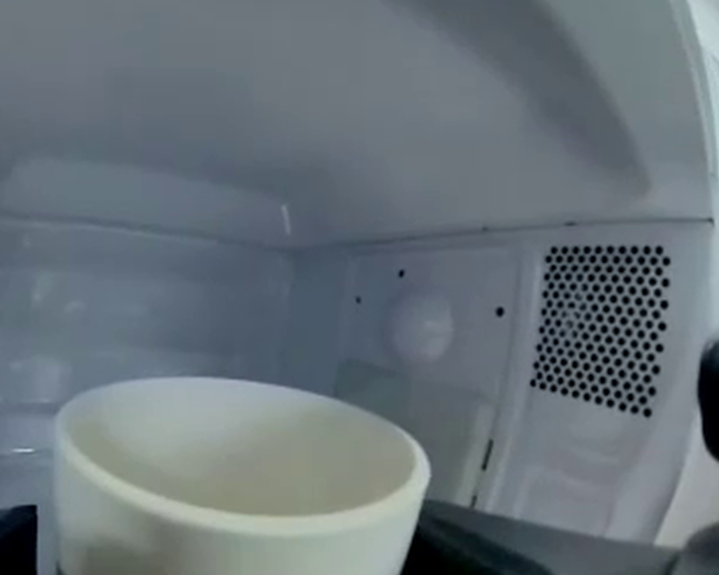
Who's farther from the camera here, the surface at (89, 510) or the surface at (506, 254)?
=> The surface at (506, 254)
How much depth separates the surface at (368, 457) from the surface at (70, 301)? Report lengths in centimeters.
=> Approx. 8.2 cm
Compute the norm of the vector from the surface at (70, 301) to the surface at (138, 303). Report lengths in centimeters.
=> Approx. 5.1 cm
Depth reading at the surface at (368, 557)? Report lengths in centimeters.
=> Approx. 6.8 cm
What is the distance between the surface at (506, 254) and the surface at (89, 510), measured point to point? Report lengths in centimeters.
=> Approx. 18.3 cm
